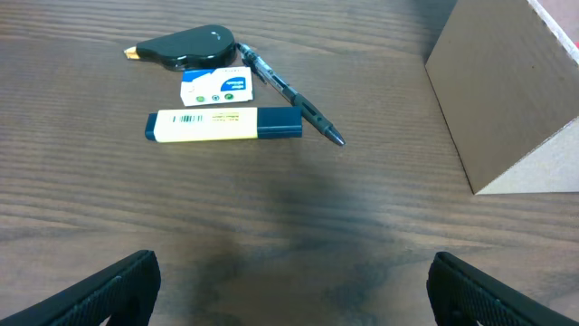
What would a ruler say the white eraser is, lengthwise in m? 0.055 m
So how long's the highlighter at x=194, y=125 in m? 0.115 m
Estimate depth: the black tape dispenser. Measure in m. 0.253 m
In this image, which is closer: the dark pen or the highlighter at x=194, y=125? The highlighter
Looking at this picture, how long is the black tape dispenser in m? 0.099 m
